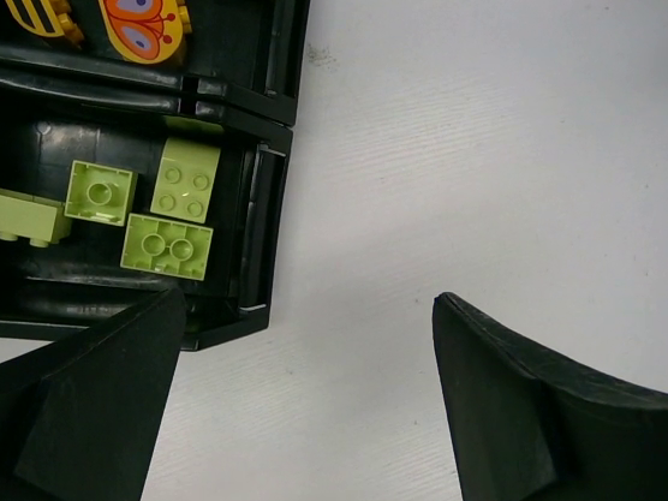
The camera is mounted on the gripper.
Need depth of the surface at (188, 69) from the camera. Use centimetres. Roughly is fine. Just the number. 28
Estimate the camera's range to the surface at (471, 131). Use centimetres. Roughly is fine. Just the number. 33
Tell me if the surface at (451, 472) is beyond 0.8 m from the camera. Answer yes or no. No
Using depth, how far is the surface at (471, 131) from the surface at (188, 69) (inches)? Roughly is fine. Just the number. 8
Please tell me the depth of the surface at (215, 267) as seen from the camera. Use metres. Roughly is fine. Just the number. 0.30
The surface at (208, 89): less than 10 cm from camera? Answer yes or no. No
